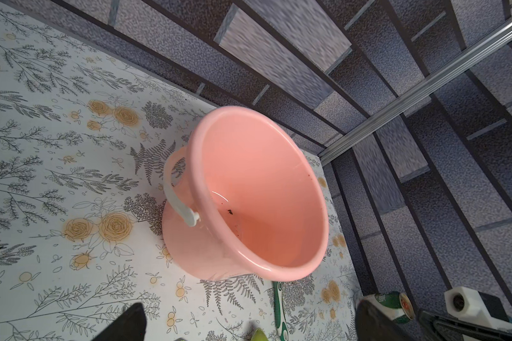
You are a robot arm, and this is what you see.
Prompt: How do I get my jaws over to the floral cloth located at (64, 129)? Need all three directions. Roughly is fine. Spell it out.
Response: Left by twenty-seven centimetres, up by two centimetres and forward by twenty-five centimetres

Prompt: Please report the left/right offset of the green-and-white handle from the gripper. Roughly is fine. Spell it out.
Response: Right by six centimetres

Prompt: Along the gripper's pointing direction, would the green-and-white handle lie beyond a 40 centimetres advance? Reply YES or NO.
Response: NO

